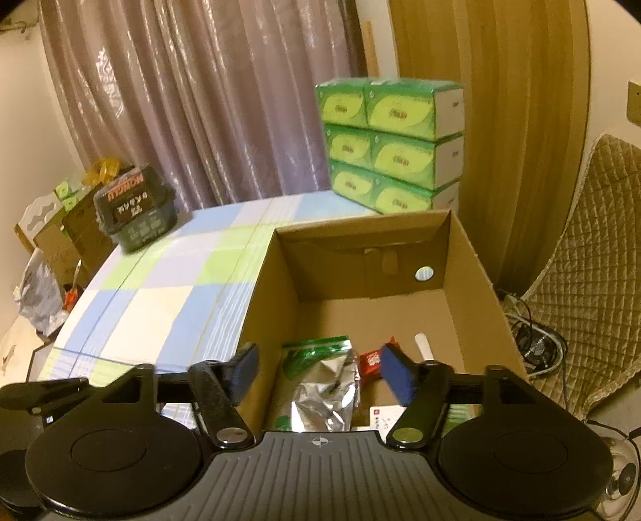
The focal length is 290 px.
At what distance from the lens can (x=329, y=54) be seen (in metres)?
1.080

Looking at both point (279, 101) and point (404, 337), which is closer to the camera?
point (404, 337)

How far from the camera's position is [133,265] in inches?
24.17

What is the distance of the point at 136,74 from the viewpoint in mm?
1085

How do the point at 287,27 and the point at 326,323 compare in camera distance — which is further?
the point at 287,27

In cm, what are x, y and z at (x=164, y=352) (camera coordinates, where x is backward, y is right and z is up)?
(-41.4, -24.2, -11.7)

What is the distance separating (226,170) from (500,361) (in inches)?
62.57

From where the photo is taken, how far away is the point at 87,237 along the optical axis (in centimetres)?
106.3

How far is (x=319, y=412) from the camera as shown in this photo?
240mm

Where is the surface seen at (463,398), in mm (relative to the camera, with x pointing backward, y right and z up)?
(-82, 46, -38)

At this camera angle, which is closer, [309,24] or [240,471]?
[240,471]

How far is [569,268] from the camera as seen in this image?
1.833ft

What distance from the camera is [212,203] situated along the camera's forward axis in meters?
1.630

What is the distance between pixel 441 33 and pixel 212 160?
133.6 cm

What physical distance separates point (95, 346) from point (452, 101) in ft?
2.442

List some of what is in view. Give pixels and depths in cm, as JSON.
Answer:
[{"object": "open cardboard box", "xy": [473, 257], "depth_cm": 26.3}, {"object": "dark tub", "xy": [136, 209], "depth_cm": 59.6}, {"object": "red packet", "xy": [371, 361], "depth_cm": 32.2}]

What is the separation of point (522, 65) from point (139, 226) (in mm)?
953

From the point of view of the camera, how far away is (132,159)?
1.440m
